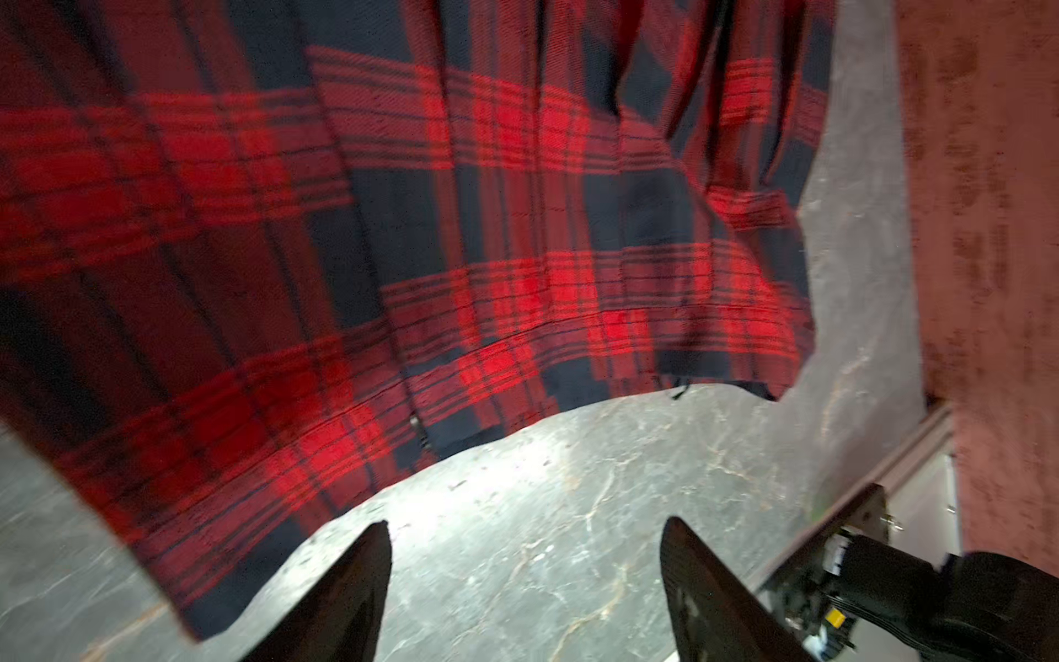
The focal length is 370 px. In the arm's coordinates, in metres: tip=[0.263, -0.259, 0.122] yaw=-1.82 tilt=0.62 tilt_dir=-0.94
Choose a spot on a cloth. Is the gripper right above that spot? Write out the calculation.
Cloth: pixel (369, 230)
Spot straight below the gripper: (435, 435)
Gap right in the image ≈ -0.032 m
Gap up in the image ≈ 0.089 m
Image right, in the arm's axes = (cos(yaw), sin(yaw)) = (cos(-1.82), sin(-1.82)) = (-0.247, -0.969)
Image up, in the arm's axes = (-sin(yaw), cos(yaw)) = (0.969, -0.247)
Move = gap right × image right + gap up × image up = -0.032 × (-0.247, -0.969) + 0.089 × (0.969, -0.247) = (0.094, 0.009) m
Target = tip + move = (0.263, -0.259) + (0.094, 0.009) = (0.357, -0.250) m
Length of the move = √(0.094² + 0.009²) = 0.094 m
Lined up (within 0.02 m)? 0.094 ≥ 0.02, so no
